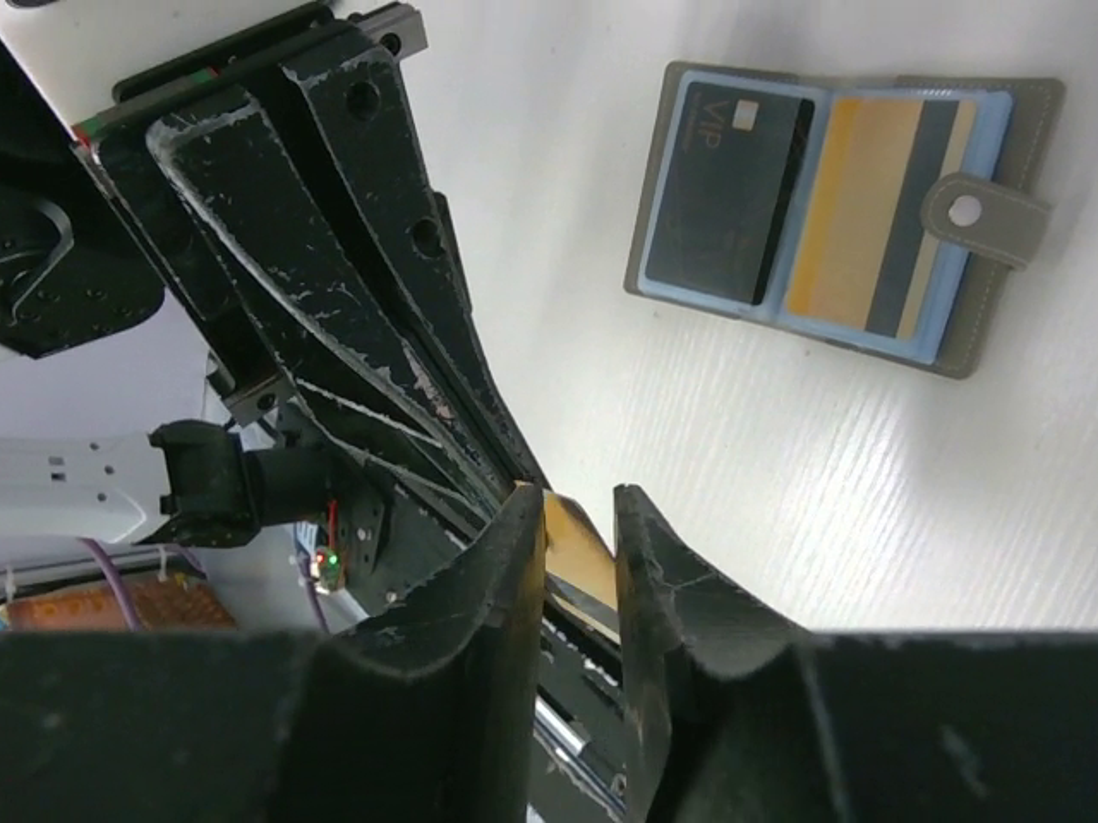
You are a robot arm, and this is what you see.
After spinning the image half a turn, is the card holder located at (879, 273) on the right-hand side?
No.
In a largest-first ranking, would it be wrong to place the black card located at (736, 150) behind the card holder located at (879, 273)?
No.
If both were moved onto an empty tray, which would take up less of its surface, the black card located at (736, 150) or the card holder located at (879, 273)?
The black card.
To centre the black card located at (736, 150), which direction would be productive to pan, right or left?
Right.
